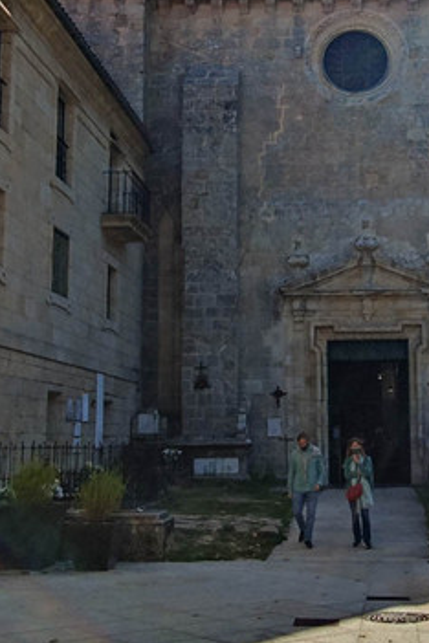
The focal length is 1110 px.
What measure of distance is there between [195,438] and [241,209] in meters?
5.07

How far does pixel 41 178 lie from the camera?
1724cm

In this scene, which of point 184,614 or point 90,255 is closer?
point 184,614

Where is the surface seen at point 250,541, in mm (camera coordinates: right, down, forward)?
(447, 2642, 13680)

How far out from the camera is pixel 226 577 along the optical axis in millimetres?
10476

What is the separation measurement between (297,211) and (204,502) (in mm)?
8074

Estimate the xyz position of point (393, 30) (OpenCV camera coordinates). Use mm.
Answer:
(4027, -6588, 24337)

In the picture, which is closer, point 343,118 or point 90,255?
point 90,255

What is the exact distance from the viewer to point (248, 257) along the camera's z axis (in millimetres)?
24294

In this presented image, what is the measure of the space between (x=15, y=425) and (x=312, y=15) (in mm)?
12961

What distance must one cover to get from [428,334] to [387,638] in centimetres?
1643

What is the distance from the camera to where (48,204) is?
17.7 meters

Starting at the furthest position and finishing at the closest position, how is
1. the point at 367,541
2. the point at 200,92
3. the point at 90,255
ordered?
the point at 200,92, the point at 90,255, the point at 367,541

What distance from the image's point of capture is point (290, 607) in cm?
884

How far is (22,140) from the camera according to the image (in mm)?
16278

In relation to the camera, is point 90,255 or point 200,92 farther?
point 200,92

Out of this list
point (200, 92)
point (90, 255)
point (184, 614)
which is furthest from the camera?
point (200, 92)

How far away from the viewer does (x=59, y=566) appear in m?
11.5

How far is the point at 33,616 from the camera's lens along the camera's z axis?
837 centimetres

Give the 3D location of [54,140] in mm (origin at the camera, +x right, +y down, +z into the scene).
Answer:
(-2581, -2936, 17919)

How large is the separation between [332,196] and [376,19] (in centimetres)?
423

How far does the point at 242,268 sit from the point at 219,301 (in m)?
1.00

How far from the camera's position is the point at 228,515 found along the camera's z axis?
54.4 feet
